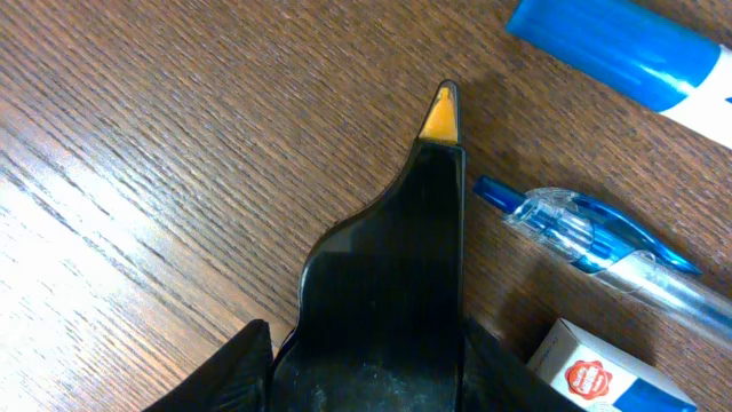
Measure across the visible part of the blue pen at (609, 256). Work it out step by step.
True size ≈ 1.6 cm
Edges: (597, 279), (630, 218)
Apparent size = √((630 − 597)² + (279 − 218)²) = 69 px
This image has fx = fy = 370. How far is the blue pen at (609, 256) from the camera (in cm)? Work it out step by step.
Distance from the camera = focal length × true size / apparent size = 370 × 1.6 / 69 = 8.6 cm
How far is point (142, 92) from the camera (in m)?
0.103
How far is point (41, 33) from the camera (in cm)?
10.5
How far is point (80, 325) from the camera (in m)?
0.116
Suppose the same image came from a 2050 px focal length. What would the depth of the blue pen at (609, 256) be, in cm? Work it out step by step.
Distance from the camera = focal length × true size / apparent size = 2050 × 1.6 / 69 = 47.5 cm
